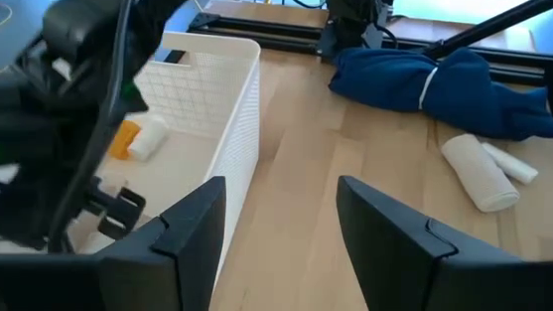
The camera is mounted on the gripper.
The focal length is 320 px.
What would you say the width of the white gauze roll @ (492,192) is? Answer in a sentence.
Side to side, the width of the white gauze roll @ (492,192) is about 5.2 cm.
